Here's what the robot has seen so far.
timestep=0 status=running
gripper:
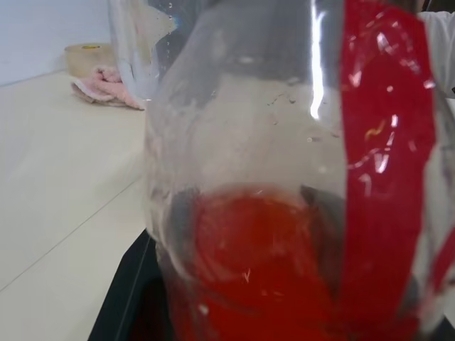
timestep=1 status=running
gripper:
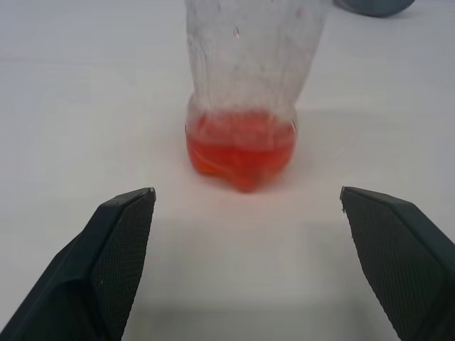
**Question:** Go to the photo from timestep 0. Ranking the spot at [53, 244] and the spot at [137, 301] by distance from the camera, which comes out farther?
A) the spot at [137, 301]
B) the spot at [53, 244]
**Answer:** B

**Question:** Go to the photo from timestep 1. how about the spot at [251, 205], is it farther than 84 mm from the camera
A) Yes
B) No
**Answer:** A

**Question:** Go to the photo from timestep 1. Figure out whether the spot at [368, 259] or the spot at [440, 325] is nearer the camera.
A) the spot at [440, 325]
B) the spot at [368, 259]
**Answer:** A

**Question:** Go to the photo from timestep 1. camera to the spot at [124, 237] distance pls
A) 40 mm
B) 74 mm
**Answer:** B

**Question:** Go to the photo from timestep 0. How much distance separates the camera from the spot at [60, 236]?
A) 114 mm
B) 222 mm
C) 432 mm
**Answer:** B

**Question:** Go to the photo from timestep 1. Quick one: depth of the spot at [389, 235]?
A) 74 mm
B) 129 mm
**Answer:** A

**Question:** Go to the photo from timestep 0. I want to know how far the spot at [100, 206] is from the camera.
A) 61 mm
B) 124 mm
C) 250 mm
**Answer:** C

